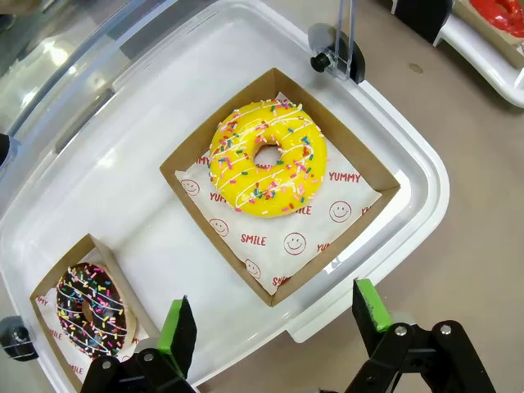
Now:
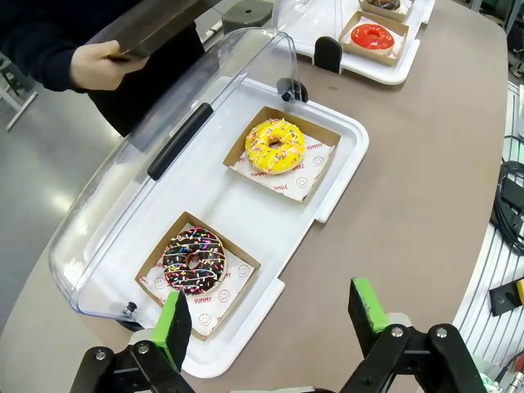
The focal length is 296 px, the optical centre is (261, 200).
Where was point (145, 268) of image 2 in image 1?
[44, 285]
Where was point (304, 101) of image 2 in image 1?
[355, 79]
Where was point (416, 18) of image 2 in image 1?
out of view
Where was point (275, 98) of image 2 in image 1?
[302, 57]
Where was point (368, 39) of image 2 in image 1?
[494, 8]
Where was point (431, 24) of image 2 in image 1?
out of view
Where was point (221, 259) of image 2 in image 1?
[119, 335]
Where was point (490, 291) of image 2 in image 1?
out of view
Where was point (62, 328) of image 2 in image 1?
out of view
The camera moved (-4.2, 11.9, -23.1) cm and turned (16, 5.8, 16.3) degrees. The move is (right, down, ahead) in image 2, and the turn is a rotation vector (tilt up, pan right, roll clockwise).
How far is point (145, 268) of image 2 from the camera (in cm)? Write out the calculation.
Match in image 1: (44, 285)
Lens distortion: too large to triangulate
Depth ≈ 41.2 cm
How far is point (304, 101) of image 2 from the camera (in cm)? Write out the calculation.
Match in image 1: (355, 79)
Lens distortion: too large to triangulate
Depth ≈ 47.7 cm
